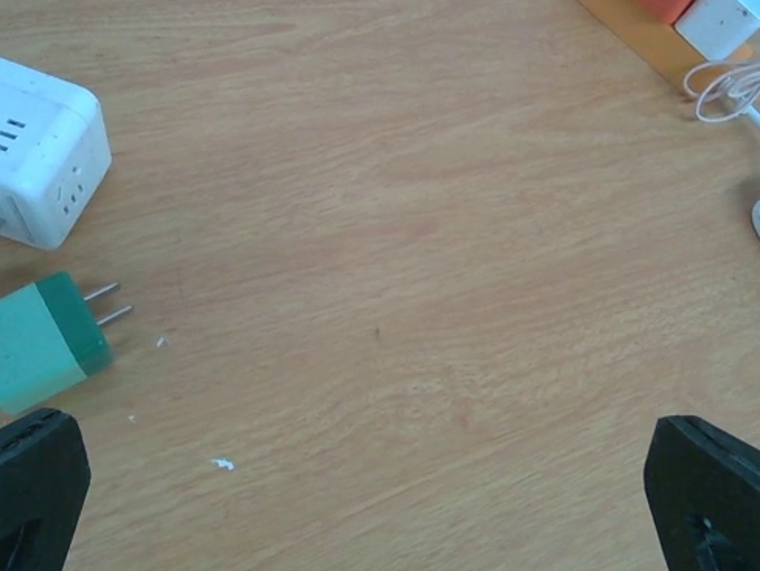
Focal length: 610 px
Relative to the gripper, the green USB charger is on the left.
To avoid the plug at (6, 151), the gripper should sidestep right.
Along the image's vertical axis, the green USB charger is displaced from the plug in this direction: down.
